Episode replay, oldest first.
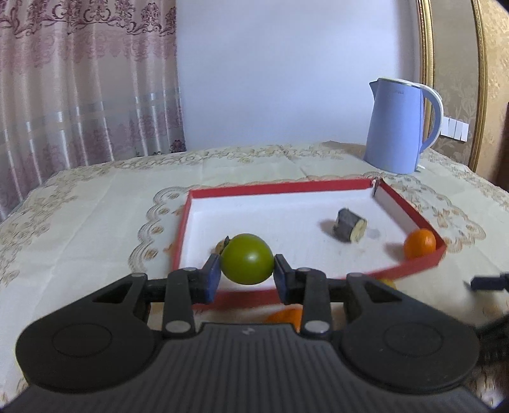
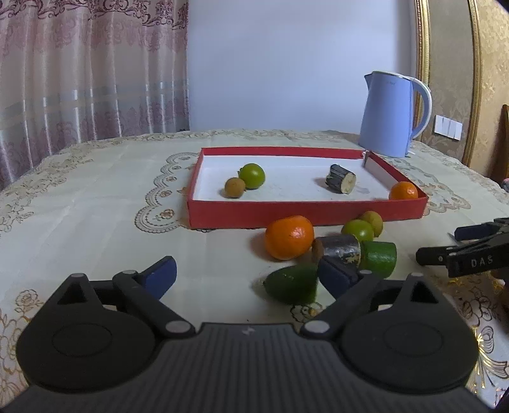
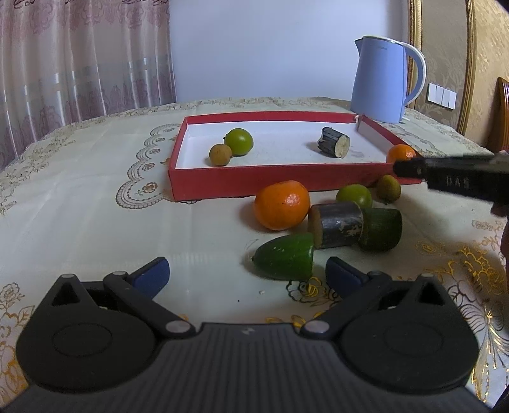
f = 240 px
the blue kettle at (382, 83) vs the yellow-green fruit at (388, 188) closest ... yellow-green fruit
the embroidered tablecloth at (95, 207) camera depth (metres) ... 0.216
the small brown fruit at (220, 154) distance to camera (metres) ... 0.267
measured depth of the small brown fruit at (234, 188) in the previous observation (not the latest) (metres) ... 0.293
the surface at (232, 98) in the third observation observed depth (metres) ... 0.636
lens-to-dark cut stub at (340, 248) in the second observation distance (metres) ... 0.179
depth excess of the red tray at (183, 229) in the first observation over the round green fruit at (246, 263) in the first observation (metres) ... 0.133
